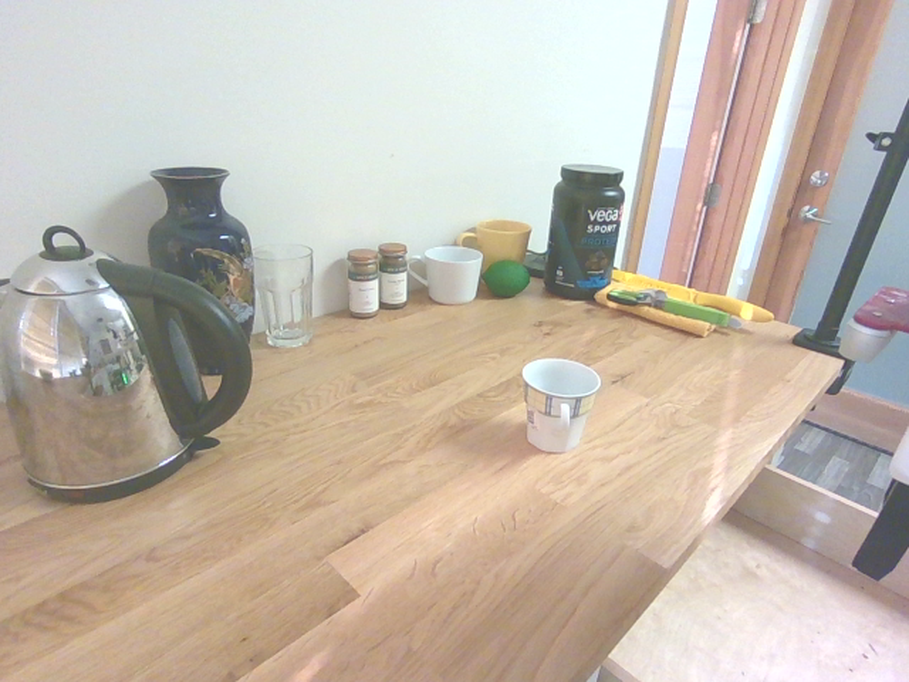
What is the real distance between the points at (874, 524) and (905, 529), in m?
0.017
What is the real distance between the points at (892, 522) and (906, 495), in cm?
2.5
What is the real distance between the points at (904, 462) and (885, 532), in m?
0.089
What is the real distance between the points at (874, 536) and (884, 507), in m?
0.027
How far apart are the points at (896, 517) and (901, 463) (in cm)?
7.4
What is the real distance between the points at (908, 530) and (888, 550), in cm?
2.4
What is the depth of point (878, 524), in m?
0.367
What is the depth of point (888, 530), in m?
0.363
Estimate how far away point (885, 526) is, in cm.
36.4
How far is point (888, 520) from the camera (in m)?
0.361
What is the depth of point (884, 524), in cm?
36.4
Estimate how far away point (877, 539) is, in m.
0.371
